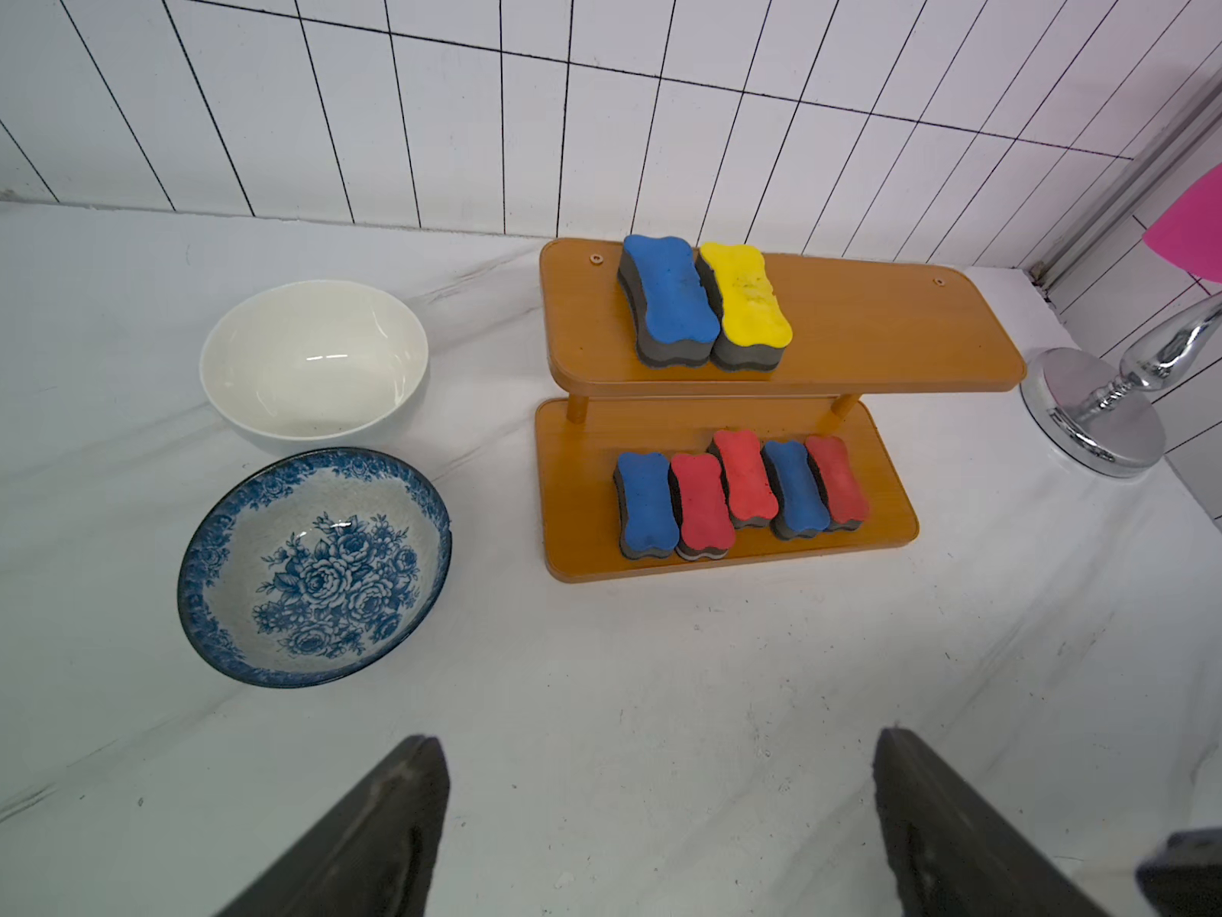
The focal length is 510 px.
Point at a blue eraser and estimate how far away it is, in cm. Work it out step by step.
Location: (800, 520)
Edges: (790, 441), (803, 536)
Size in pixels = √((803 - 790)² + (536 - 441)²) = 96 px
Real size ≈ 7.1 cm
Distance from the camera = focal length × real size / size in pixels = 510 × 7.1 / 96 = 37.7 cm
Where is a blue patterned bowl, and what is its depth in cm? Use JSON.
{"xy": [316, 562], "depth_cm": 29.5}
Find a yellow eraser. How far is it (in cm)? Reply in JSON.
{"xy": [754, 322], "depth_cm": 25.4}
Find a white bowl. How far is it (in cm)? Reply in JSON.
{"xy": [316, 354], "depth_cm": 34.6}
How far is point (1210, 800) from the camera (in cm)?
35.9
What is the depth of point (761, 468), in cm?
37.6
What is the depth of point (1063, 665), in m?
0.387
